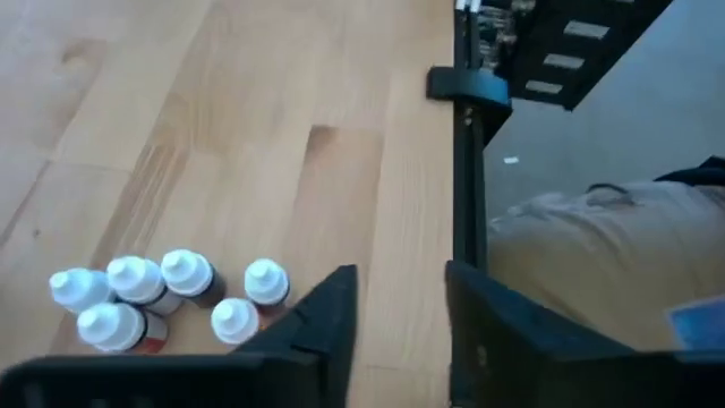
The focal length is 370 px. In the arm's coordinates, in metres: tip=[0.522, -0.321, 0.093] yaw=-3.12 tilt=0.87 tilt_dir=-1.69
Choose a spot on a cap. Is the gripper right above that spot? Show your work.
Cap: at (265, 277)
Going straight down, the gripper lands at: (360, 328)
Error right in the picture ≈ -0.043 m
Error up in the picture ≈ 0.010 m
Picture right, in the arm's axes = (cos(yaw), sin(yaw)) = (cos(-3.12), sin(-3.12)) = (-1.000, -0.022)
Picture up, in the arm's axes = (-sin(yaw), cos(yaw)) = (0.022, -1.000)
Move = error right × picture right + error up × picture up = -0.043 × (-1.000, -0.022) + 0.010 × (0.022, -1.000) = (0.043, -0.009) m
Goal = tip + move = (0.522, -0.321) + (0.043, -0.009) = (0.565, -0.330) m
Length of the move = √(0.043² + (-0.009)²) = 0.044 m
Lined up (within 0.02 m)? 0.044 ≥ 0.02, so no
